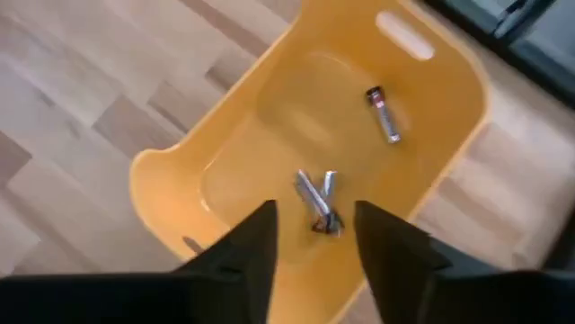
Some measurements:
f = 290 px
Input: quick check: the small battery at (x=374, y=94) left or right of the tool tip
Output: Right.
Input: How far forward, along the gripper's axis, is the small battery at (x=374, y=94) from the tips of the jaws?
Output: 153mm.
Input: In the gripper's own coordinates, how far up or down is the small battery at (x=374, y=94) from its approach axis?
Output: Up: 23mm.
